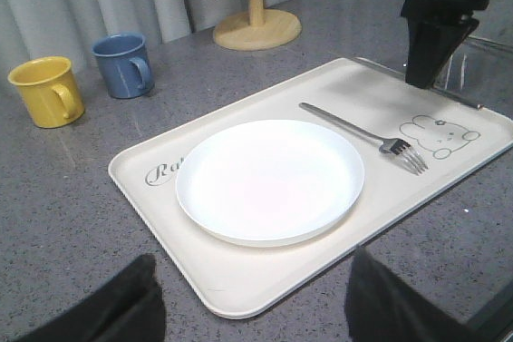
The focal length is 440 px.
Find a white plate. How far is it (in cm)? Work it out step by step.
Pixel: (265, 182)
Edges: (176, 183), (362, 183)
Size in pixels = 362 - 176 = 186 px
Real size: about 18.0 cm
Distance from the camera = focal length * real size / size in pixels = 440 * 18.0 / 186 = 42.6 cm
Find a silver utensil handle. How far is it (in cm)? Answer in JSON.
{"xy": [305, 105], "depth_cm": 56.0}
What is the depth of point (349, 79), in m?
0.603
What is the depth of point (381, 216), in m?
0.401
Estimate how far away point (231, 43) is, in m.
0.730
